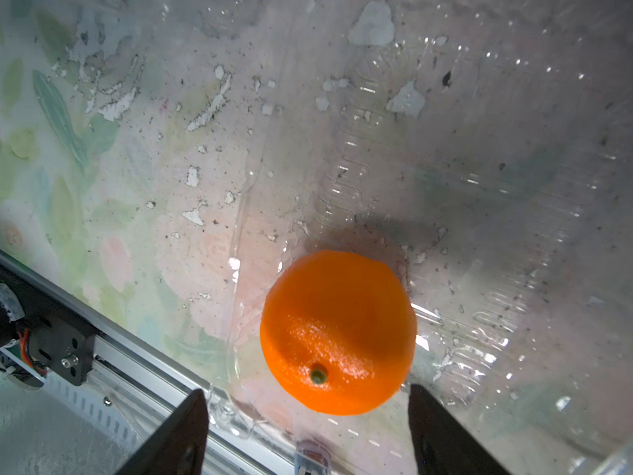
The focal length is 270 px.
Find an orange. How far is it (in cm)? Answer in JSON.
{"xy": [338, 322], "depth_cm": 11.0}
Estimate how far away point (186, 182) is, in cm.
17.6
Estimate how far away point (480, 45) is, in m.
0.116
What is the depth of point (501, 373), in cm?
15.0
